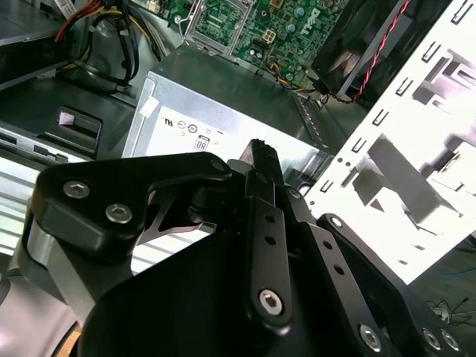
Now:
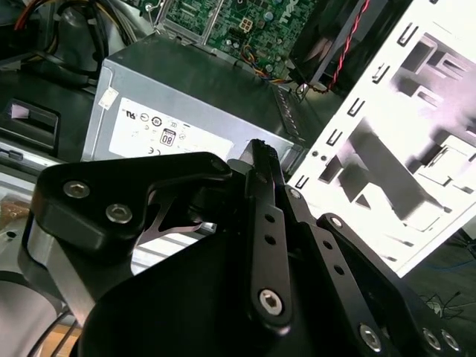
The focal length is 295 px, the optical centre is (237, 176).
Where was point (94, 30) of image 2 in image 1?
[124, 40]
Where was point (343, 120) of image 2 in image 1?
[368, 129]
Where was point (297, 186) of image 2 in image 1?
[321, 190]
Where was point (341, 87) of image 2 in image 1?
[365, 98]
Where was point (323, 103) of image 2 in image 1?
[345, 112]
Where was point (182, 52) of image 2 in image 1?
[209, 62]
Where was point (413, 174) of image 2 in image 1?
[426, 179]
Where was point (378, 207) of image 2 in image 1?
[391, 210]
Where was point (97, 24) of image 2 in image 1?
[128, 35]
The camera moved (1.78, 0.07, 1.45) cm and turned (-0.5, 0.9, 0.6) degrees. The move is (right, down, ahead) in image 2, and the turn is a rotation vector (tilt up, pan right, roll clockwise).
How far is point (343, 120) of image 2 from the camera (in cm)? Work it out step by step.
In image 1: (368, 129)
Lens distortion: small
Corrected for the turn = (368, 129) rotated by (0.5, -0.9, -0.6) degrees = (362, 125)
Parallax in x = 362 - 343 = 19 px
Pixels from centre = 362 - 237 = 125 px
Depth = (focal length * move right - pixels from centre * move ahead) / parallax = (295 * 1.78 - 125 * 1.45) / 19 = (525.1 - 181.25) / 19 = 343.85 / 19 = 18.1 cm
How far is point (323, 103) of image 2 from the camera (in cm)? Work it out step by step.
In image 1: (345, 112)
Lens distortion: small
Corrected for the turn = (345, 112) rotated by (0.5, -0.9, -0.6) degrees = (339, 109)
Parallax in x = 339 - 323 = 16 px
Pixels from centre = 339 - 237 = 102 px
Depth = (focal length * move right - pixels from centre * move ahead) / parallax = (295 * 1.78 - 102 * 1.45) / 16 = (525.1 - 147.9) / 16 = 377.2 / 16 = 23.6 cm
